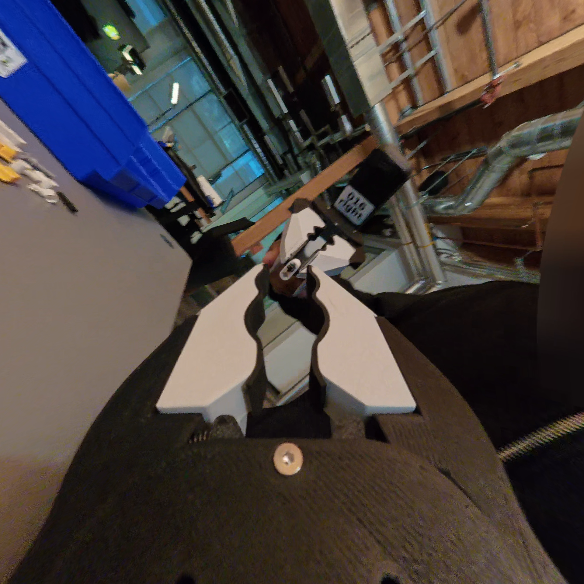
Tell me how far into the scene pixel (123,490) sits, measured from the camera.
A: 2.3cm B: 4.6cm

B

Distance of pixel (22,61) relative to pixel (317,339)?
A: 20.0cm B: 41.1cm C: 9.7cm D: 84.7cm

B

Is the distance from the camera to pixel (22,61) greater than the distance to pixel (317,339)?
A: Yes B: No

A

In this image, is pixel (511,239) over 100cm away from the camera?
A: Yes B: No

A

